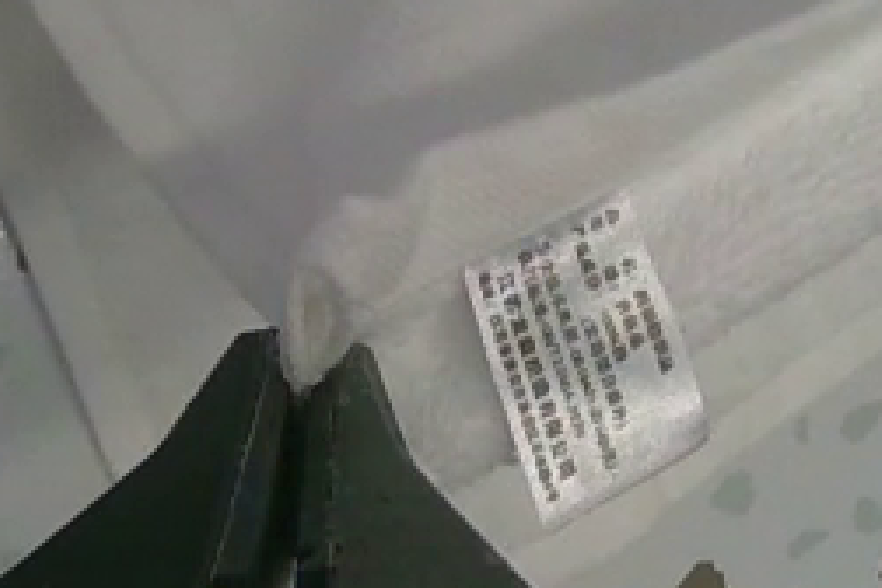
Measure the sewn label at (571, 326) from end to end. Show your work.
Physical size ≈ 3.0 cm
Edge pixels: (535, 236), (634, 480)
Size in the image = √((634 - 535)² + (480 - 236)²) = 263 px
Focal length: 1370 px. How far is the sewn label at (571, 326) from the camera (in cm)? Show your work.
Depth = focal length × physical size / size in the image = 1370 × 3.0 / 263 = 15.6 cm
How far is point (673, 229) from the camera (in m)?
0.16
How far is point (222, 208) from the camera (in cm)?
23.1
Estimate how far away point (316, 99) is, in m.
0.23
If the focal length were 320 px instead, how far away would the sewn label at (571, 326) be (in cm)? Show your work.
Depth = focal length × physical size / size in the image = 320 × 3.0 / 263 = 3.7 cm
